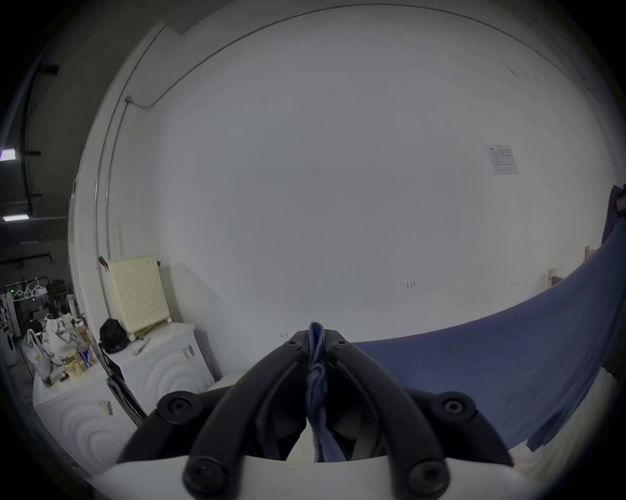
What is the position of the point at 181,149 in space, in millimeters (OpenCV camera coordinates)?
(-963, -739, 1001)

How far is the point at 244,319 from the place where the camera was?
0.96 metres

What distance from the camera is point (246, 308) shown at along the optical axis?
950 millimetres

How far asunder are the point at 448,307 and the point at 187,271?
4.971 feet

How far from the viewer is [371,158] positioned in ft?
2.36

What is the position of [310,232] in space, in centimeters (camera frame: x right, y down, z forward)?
(-1.2, -8.1, 81.8)

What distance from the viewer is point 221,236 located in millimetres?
951

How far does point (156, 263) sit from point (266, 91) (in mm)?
1301

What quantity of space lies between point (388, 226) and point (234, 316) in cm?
94.7

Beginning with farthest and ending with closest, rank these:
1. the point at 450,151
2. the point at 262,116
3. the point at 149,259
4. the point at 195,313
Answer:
the point at 195,313 → the point at 149,259 → the point at 262,116 → the point at 450,151

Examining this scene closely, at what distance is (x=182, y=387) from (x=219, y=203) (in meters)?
1.11

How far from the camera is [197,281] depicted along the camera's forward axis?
3.420 feet

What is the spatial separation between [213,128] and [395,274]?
1.33 m

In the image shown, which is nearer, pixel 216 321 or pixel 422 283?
pixel 422 283

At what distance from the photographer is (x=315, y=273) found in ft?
2.72

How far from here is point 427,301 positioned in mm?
706

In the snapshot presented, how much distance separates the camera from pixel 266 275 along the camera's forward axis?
35.29 inches

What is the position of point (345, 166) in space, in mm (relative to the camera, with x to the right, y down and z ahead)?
(140, -366, 751)

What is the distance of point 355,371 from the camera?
0.07 m

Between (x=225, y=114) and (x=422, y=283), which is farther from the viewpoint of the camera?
(x=225, y=114)

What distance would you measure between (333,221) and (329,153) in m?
0.31

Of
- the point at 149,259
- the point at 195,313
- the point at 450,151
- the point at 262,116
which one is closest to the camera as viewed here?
the point at 450,151

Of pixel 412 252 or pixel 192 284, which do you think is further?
pixel 192 284
